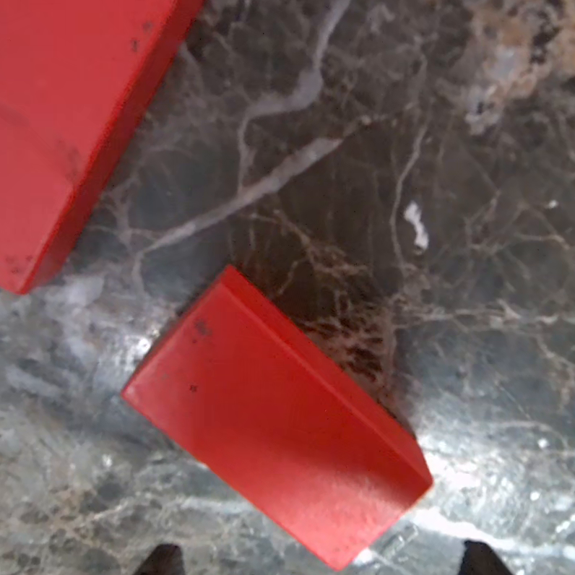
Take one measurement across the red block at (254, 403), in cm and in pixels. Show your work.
True size ≈ 6.0 cm
Endpoints: (173, 328), (388, 527)
Apparent size = √((388 - 173)² + (527 - 328)²) = 293 px
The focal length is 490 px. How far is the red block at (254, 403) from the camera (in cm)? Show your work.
Depth = focal length · true size / apparent size = 490 · 6.0 / 293 = 10.0 cm
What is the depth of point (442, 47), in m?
0.091
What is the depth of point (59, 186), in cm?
8.2
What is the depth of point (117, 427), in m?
0.112
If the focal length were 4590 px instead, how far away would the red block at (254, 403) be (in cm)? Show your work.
Depth = focal length · true size / apparent size = 4590 · 6.0 / 293 = 94.0 cm
